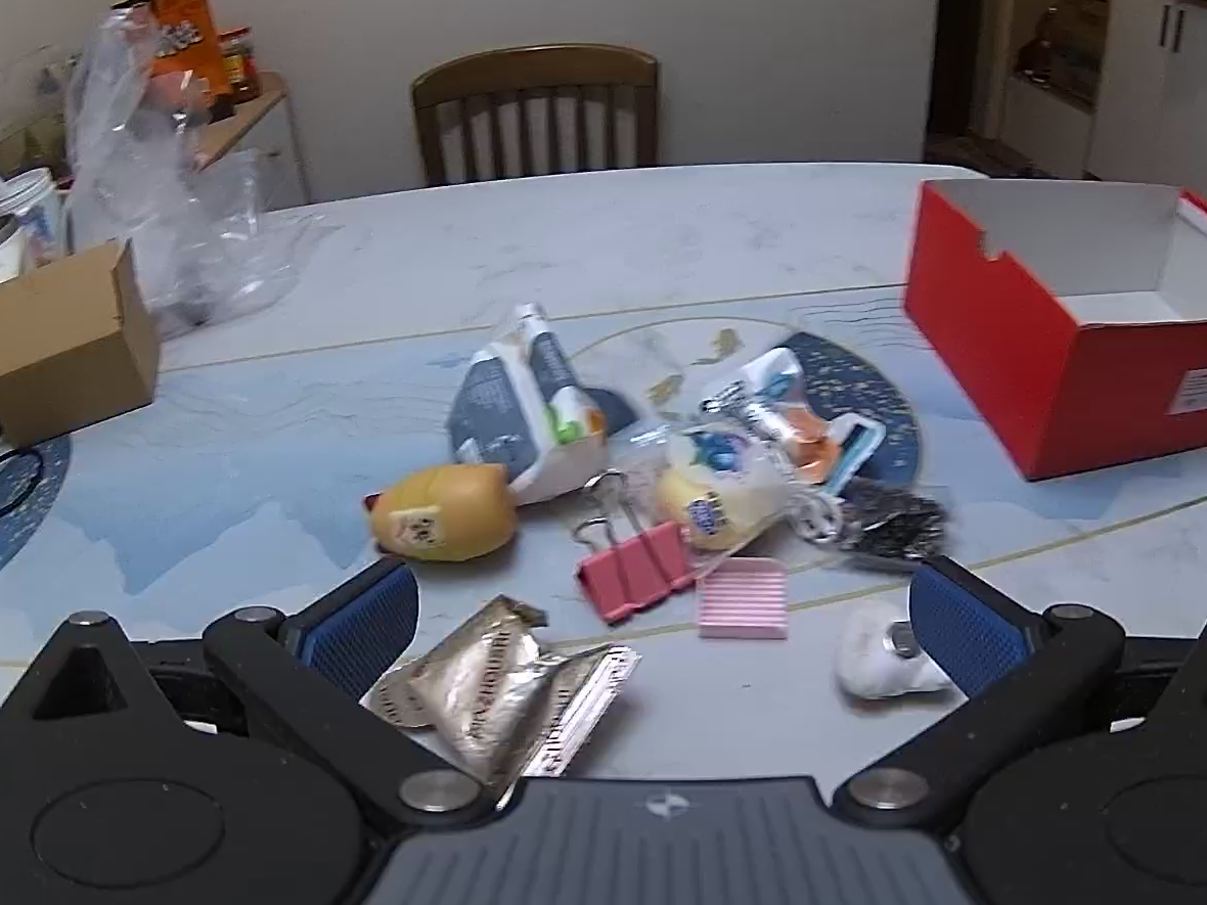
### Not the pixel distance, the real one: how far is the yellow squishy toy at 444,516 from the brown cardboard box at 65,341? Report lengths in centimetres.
35.6 centimetres

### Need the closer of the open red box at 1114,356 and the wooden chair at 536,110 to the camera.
The open red box

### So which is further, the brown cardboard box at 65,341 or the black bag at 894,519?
The brown cardboard box

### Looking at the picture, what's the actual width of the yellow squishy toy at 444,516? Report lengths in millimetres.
49 millimetres

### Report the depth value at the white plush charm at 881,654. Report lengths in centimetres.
30.5 centimetres

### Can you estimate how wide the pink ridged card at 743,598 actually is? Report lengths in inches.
1.7 inches

